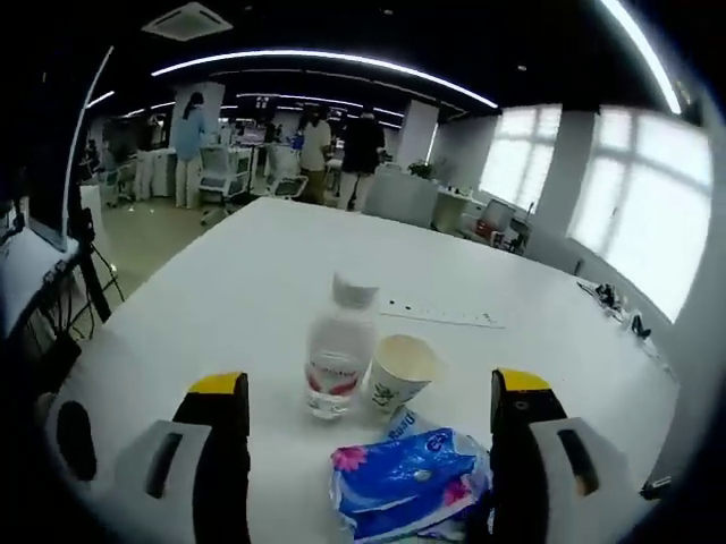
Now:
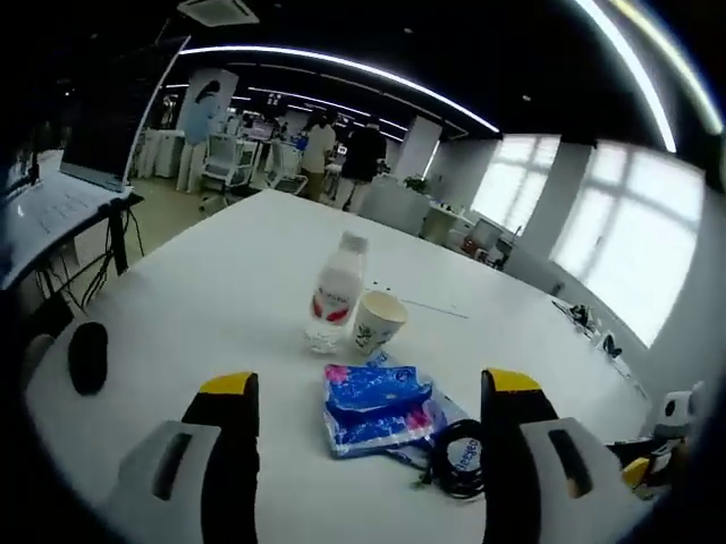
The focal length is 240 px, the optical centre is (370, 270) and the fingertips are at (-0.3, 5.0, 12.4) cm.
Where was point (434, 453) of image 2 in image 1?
[472, 522]
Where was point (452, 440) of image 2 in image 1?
[492, 507]
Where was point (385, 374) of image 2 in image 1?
[413, 446]
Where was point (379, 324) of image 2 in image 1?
[402, 385]
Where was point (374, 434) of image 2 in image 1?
[401, 521]
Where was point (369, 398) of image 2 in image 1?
[393, 487]
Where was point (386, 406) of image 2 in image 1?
[416, 495]
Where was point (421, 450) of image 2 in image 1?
[458, 522]
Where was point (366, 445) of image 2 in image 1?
[391, 535]
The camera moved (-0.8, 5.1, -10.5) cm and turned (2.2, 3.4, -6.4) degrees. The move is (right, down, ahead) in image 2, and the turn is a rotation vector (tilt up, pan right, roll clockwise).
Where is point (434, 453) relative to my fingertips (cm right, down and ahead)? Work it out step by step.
Match in image 1: (472, 522)
Lens distortion: too large to triangulate
Depth ≈ 20.4 cm
Right of the camera ≈ 7.3 cm
Down from the camera ≈ 20.7 cm
From the fingertips = (right, down, depth) - fingertips = (7.3, 20.7, 20.4) - (-0.3, 5.0, 12.4) = (7.6, 15.7, 8.0) cm
Between the fingers? no
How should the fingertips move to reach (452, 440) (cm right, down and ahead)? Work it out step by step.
Match in image 1: (492, 507)
Lens distortion: too large to triangulate
Depth ≈ 23.3 cm
Right of the camera ≈ 10.3 cm
Down from the camera ≈ 21.5 cm
From the fingertips = (right, down, depth) - fingertips = (10.3, 21.5, 23.3) - (-0.3, 5.0, 12.4) = (10.6, 16.5, 10.9) cm
Between the fingers? no
